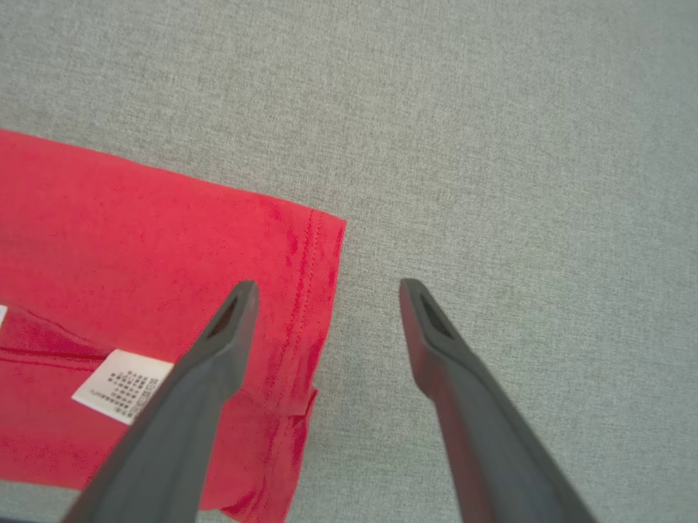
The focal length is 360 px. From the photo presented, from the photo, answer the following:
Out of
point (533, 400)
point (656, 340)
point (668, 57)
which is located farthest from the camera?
point (668, 57)

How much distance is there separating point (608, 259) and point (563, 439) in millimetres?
113

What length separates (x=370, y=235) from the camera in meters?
0.191

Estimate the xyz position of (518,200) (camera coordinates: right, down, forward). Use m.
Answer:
(0.100, -0.036, 0.221)

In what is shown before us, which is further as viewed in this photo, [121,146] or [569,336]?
[569,336]

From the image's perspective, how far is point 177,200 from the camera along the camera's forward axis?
0.151 m

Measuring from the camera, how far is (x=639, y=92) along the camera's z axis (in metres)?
0.267

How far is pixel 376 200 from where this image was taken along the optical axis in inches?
7.66

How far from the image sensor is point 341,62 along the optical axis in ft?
0.651

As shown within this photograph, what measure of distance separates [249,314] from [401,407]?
0.130m

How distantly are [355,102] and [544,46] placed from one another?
0.481 ft

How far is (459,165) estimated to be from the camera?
0.211 meters

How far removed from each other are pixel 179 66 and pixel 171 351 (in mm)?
142

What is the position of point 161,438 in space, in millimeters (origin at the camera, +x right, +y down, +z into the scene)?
(-33, 31, 59)

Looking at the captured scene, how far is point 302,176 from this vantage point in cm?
18.4

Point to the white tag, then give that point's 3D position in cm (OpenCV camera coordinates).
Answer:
[121,384], at (-9.3, 5.1, 13.7)

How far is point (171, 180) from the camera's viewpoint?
0.498 ft

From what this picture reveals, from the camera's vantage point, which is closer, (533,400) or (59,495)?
(59,495)
